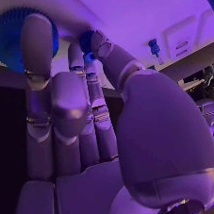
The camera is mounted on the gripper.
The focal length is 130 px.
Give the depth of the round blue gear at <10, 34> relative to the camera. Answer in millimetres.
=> 71 millimetres
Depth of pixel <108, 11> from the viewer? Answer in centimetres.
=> 10.0 centimetres
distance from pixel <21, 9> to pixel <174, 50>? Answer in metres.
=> 0.240 metres
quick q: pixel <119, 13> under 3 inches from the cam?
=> no
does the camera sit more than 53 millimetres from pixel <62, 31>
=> yes
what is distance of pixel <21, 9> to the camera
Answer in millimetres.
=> 69 millimetres
